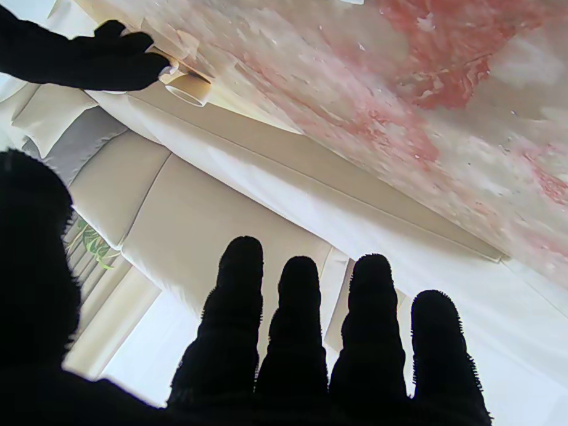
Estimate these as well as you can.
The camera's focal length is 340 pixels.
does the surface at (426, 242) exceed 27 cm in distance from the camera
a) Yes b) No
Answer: a) Yes
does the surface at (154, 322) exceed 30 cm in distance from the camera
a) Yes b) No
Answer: a) Yes
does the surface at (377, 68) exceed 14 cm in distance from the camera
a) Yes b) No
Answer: a) Yes
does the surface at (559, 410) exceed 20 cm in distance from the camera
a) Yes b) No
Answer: a) Yes
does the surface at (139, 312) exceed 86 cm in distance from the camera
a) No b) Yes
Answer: a) No
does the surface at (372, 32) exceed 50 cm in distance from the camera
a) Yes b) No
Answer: b) No
